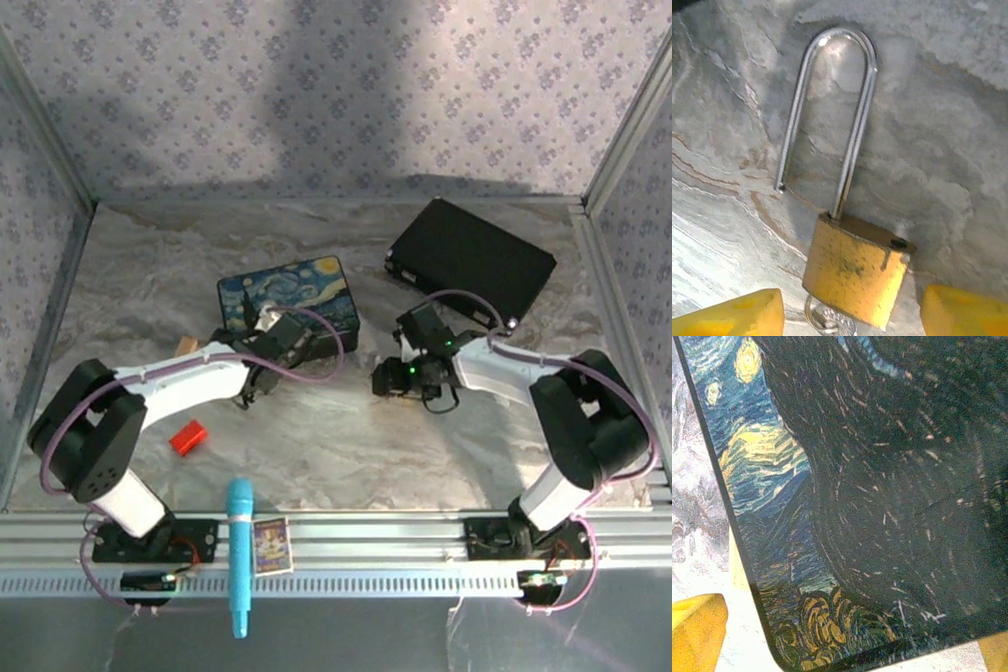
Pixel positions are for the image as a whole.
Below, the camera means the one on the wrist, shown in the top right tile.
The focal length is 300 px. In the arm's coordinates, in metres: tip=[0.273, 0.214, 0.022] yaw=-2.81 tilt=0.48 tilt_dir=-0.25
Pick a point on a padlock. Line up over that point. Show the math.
Padlock: pixel (856, 278)
Going straight down, the gripper lands at: (856, 301)
Gap right in the picture ≈ 0.003 m
Gap up in the picture ≈ 0.013 m
Picture right, in the arm's axes = (cos(yaw), sin(yaw)) = (cos(-2.81), sin(-2.81)) = (-0.946, -0.326)
Picture up, in the arm's axes = (-sin(yaw), cos(yaw)) = (0.326, -0.946)
Move = gap right × picture right + gap up × picture up = 0.003 × (-0.946, -0.326) + 0.013 × (0.326, -0.946) = (0.001, -0.013) m
Target = tip + move = (0.273, 0.214) + (0.001, -0.013) = (0.274, 0.201) m
Distance to move = √(0.001² + (-0.013)²) = 0.013 m
Lined up already (within 0.02 m)? 0.013 < 0.02, so yes
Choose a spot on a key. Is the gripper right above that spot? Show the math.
Key: pixel (830, 319)
Going straight down, the gripper lands at: (856, 301)
Gap right in the picture ≈ -0.015 m
Gap up in the picture ≈ -0.016 m
Picture right, in the arm's axes = (cos(yaw), sin(yaw)) = (cos(-2.81), sin(-2.81)) = (-0.946, -0.326)
Picture up, in the arm's axes = (-sin(yaw), cos(yaw)) = (0.326, -0.946)
Move = gap right × picture right + gap up × picture up = -0.015 × (-0.946, -0.326) + (-0.016) × (0.326, -0.946) = (0.009, 0.020) m
Target = tip + move = (0.273, 0.214) + (0.009, 0.020) = (0.282, 0.234) m
Distance to move = √(0.009² + 0.020²) = 0.022 m
Lined up (within 0.02 m)? 0.022 ≥ 0.02, so no
